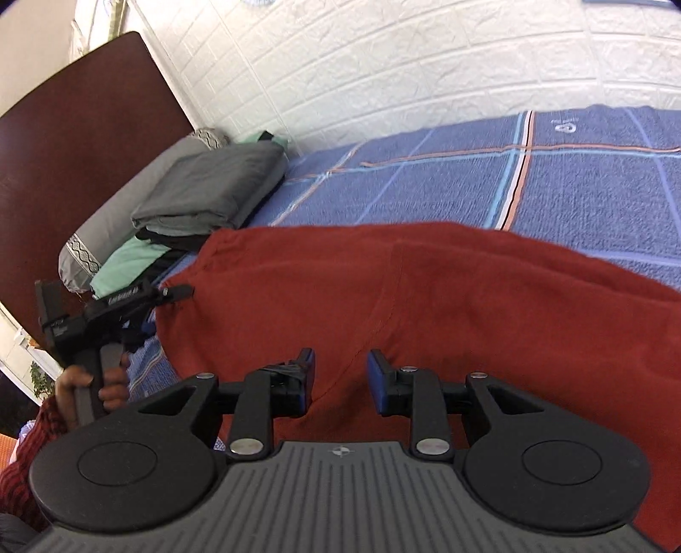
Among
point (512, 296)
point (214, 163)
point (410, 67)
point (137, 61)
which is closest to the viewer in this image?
point (512, 296)

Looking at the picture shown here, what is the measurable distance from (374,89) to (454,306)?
1.687 ft

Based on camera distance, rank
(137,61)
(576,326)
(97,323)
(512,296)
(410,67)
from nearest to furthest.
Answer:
(576,326) < (512,296) < (97,323) < (410,67) < (137,61)

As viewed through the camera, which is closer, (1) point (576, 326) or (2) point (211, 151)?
(1) point (576, 326)

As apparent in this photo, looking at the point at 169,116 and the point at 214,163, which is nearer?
the point at 214,163

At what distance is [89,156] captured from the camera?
2.195 ft

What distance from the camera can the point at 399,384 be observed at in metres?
0.095

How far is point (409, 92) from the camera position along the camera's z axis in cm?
47.9

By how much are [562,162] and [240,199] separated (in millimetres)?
448

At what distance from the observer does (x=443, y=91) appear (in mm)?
441

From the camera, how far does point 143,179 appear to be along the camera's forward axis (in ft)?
2.287

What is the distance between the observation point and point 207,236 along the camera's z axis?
0.481 m

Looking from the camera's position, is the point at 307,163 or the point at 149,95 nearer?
the point at 307,163

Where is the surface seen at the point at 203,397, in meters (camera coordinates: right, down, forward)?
(-0.037, 0.030, 0.072)

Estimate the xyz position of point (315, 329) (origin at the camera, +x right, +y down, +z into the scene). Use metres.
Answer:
(-0.017, 0.031, 0.204)

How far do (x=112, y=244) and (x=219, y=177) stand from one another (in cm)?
41.5

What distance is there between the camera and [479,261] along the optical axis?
0.173 metres

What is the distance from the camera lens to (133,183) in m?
0.678

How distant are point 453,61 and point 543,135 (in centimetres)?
22.5

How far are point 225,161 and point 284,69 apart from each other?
26.2cm

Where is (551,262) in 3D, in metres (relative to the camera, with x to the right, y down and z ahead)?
(0.127, -0.012, 0.157)

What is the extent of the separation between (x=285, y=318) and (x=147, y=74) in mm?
1040

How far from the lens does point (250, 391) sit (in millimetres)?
79
